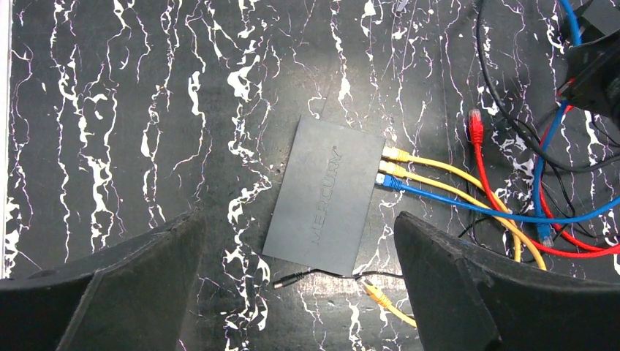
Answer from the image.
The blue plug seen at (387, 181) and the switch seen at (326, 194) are 7.3 centimetres apart.
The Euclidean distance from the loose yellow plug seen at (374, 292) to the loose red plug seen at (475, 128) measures 22.8 centimetres.
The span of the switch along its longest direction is 15.7 centimetres.
